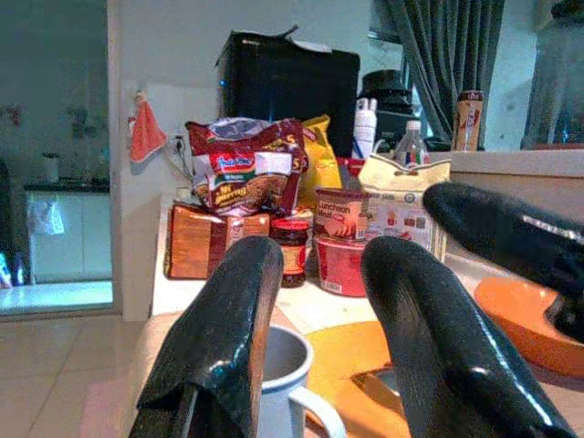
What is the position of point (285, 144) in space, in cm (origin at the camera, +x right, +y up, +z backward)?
(-1.6, 12.0, -59.7)

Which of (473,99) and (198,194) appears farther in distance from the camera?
(473,99)

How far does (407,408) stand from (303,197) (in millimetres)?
568

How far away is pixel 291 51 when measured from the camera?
0.783m

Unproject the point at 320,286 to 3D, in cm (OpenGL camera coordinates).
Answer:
(4.1, -10.6, -59.5)

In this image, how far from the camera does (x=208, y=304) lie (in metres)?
0.067

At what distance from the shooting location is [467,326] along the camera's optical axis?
0.061 m

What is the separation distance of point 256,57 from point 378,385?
0.672m

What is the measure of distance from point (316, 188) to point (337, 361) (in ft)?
1.118

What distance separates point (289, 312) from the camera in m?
0.490

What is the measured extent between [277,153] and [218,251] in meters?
0.178

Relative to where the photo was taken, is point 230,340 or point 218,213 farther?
point 218,213

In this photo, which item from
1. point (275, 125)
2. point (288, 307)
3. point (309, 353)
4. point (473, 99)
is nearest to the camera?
point (309, 353)

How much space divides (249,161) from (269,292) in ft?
1.654

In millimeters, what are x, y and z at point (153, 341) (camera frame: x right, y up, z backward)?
(-150, -129, -395)

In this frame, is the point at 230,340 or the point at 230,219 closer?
the point at 230,340

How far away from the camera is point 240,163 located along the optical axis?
1.874 feet

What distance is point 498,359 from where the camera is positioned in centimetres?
5.7

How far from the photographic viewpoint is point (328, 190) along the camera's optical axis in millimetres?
581

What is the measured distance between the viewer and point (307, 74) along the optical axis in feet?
2.605

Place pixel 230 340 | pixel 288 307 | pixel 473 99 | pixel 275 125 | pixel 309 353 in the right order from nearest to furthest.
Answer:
pixel 230 340 → pixel 309 353 → pixel 288 307 → pixel 275 125 → pixel 473 99

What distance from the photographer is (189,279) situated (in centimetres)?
58.3

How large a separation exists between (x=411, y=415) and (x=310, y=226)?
1.772 feet
